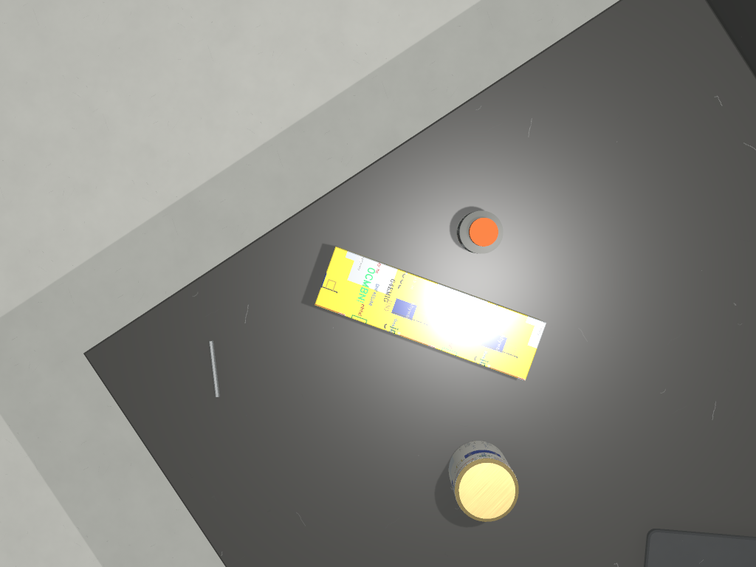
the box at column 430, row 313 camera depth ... 1.4 metres.
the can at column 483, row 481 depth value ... 1.3 metres.
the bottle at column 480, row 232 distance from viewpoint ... 1.3 metres.
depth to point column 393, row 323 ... 1.4 metres.
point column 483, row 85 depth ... 2.1 metres.
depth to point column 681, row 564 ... 1.4 metres.
